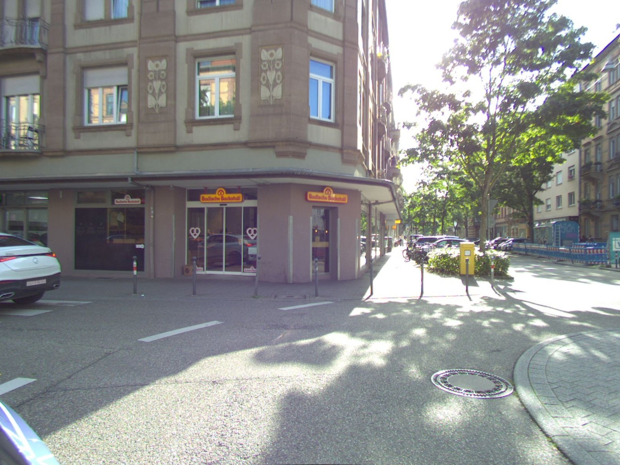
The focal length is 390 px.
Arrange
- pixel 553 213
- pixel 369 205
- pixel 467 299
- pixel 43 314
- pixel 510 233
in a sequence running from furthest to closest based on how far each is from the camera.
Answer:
pixel 510 233, pixel 553 213, pixel 369 205, pixel 467 299, pixel 43 314

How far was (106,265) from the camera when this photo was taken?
13.3 meters

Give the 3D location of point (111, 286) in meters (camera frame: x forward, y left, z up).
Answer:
(11.18, 5.64, -1.50)

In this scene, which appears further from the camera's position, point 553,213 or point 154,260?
point 553,213

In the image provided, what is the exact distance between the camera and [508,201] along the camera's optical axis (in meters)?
36.3

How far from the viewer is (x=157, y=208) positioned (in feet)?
41.7

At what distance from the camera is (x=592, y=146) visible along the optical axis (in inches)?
1494

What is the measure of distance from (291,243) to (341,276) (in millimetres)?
2166

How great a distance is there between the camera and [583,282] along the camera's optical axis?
1370 centimetres

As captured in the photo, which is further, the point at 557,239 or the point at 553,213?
the point at 553,213

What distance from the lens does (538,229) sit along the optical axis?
126ft

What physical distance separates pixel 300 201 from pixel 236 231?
6.13 m

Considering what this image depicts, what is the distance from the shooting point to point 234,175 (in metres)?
10.8

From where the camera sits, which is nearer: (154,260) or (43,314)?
(43,314)

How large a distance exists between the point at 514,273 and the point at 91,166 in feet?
58.5

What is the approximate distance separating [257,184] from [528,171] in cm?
3288

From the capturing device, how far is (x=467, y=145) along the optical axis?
1444 cm

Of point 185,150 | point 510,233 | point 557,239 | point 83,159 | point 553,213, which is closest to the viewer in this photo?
point 185,150

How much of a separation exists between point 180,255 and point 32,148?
7068mm

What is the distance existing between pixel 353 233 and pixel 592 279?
31.3 feet

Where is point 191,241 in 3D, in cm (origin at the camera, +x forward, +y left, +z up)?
(1320, 401, -31)

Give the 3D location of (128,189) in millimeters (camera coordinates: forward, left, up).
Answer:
(12994, 6028, 1391)

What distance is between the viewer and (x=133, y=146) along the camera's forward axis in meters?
13.2
